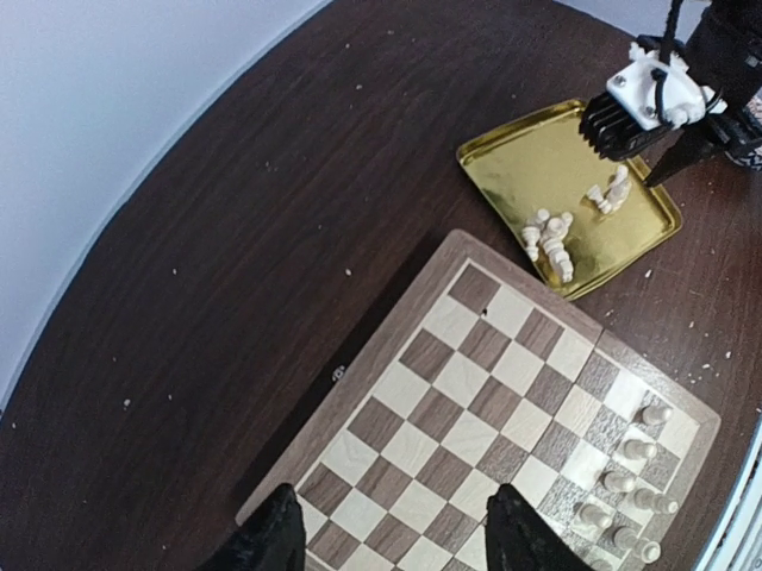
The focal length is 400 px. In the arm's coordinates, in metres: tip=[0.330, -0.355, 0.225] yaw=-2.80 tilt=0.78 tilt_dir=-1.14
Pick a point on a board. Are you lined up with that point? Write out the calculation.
Board: at (485, 386)
Spot straight below the gripper: (420, 463)
Offset right in the image ≈ 0.047 m
Offset up in the image ≈ 0.053 m
Image right, in the arm's axes = (cos(yaw), sin(yaw)) = (cos(-2.80), sin(-2.80)) = (-0.942, -0.335)
Image up, in the arm's axes = (-sin(yaw), cos(yaw)) = (0.335, -0.942)
Move = offset right × image right + offset up × image up = 0.047 × (-0.942, -0.335) + 0.053 × (0.335, -0.942) = (-0.027, -0.066) m
Goal = tip + move = (0.330, -0.355) + (-0.027, -0.066) = (0.303, -0.421) m
Length of the move = √((-0.027)² + (-0.066)²) = 0.071 m
Lined up (within 0.02 m)? 0.071 ≥ 0.02, so no
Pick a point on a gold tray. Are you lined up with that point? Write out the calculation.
Gold tray: at (532, 163)
Spot straight below the gripper: (420, 463)
Offset right in the image ≈ 0.114 m
Offset up in the image ≈ 0.263 m
Image right, in the arm's axes = (cos(yaw), sin(yaw)) = (cos(-2.80), sin(-2.80)) = (-0.942, -0.335)
Image up, in the arm's axes = (-sin(yaw), cos(yaw)) = (0.335, -0.942)
Move = offset right × image right + offset up × image up = 0.114 × (-0.942, -0.335) + 0.263 × (0.335, -0.942) = (-0.019, -0.286) m
Goal = tip + move = (0.330, -0.355) + (-0.019, -0.286) = (0.311, -0.641) m
Length of the move = √((-0.019)² + (-0.286)²) = 0.287 m
Lined up (within 0.02 m)? 0.287 ≥ 0.02, so no
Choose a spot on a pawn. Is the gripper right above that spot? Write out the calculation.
Pawn: at (636, 449)
Spot straight below the gripper: (420, 463)
Offset right in the image ≈ 0.160 m
Offset up in the image ≈ -0.002 m
Image right, in the arm's axes = (cos(yaw), sin(yaw)) = (cos(-2.80), sin(-2.80)) = (-0.942, -0.335)
Image up, in the arm's axes = (-sin(yaw), cos(yaw)) = (0.335, -0.942)
Move = offset right × image right + offset up × image up = 0.160 × (-0.942, -0.335) + (-0.002) × (0.335, -0.942) = (-0.151, -0.052) m
Goal = tip + move = (0.330, -0.355) + (-0.151, -0.052) = (0.179, -0.407) m
Length of the move = √((-0.151)² + (-0.052)²) = 0.160 m
Lined up (within 0.02 m)? 0.160 ≥ 0.02, so no
